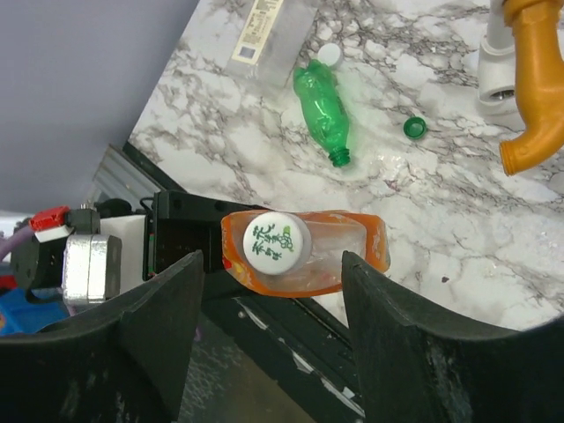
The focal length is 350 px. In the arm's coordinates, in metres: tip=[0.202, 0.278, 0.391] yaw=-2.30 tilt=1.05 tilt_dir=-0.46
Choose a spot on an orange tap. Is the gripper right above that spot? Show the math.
Orange tap: pixel (531, 18)
Where the gripper would land: (280, 259)
Error right in the image ≈ 0.117 m
Error up in the image ≈ 0.124 m
Image right, in the arm's axes = (cos(yaw), sin(yaw)) = (cos(-2.30), sin(-2.30)) = (-0.666, -0.746)
Image up, in the arm's axes = (-sin(yaw), cos(yaw)) = (0.746, -0.666)
Move = error right × image right + error up × image up = 0.117 × (-0.666, -0.746) + 0.124 × (0.746, -0.666) = (0.015, -0.170) m
Goal = tip + move = (0.202, 0.278) + (0.015, -0.170) = (0.217, 0.108) m
Length of the move = √(0.015² + (-0.170)²) = 0.171 m
Lined up (within 0.02 m)? 0.171 ≥ 0.02, so no
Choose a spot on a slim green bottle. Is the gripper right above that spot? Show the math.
Slim green bottle: pixel (323, 112)
Where the gripper would land: (280, 259)
Error right in the image ≈ -0.082 m (measured in the arm's xy plane; from this camera angle, the point appears right of the landing spot)
Error up in the image ≈ 0.206 m
Image right, in the arm's axes = (cos(yaw), sin(yaw)) = (cos(-2.30), sin(-2.30)) = (-0.666, -0.746)
Image up, in the arm's axes = (-sin(yaw), cos(yaw)) = (0.746, -0.666)
Move = error right × image right + error up × image up = -0.082 × (-0.666, -0.746) + 0.206 × (0.746, -0.666) = (0.208, -0.076) m
Goal = tip + move = (0.202, 0.278) + (0.208, -0.076) = (0.410, 0.202) m
Length of the move = √(0.208² + (-0.076)²) = 0.221 m
Lined up (within 0.02 m)? 0.221 ≥ 0.02, so no
